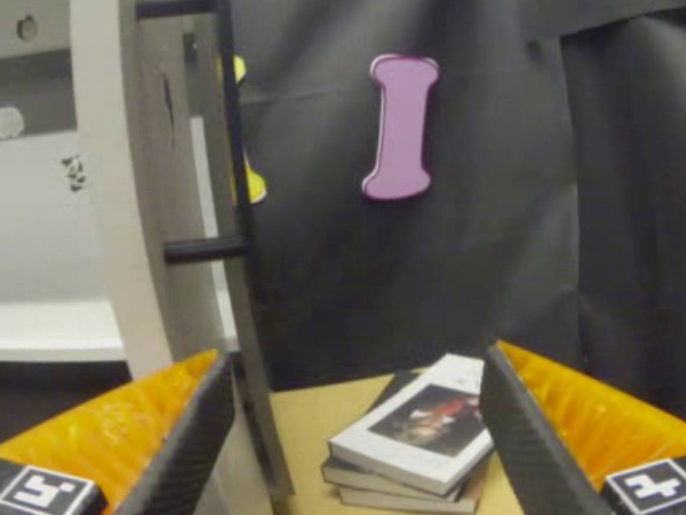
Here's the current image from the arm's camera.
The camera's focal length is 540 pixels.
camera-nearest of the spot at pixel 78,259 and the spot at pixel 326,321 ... the spot at pixel 78,259
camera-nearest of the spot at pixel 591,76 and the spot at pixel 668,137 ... the spot at pixel 668,137
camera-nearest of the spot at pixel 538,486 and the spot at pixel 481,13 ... the spot at pixel 538,486
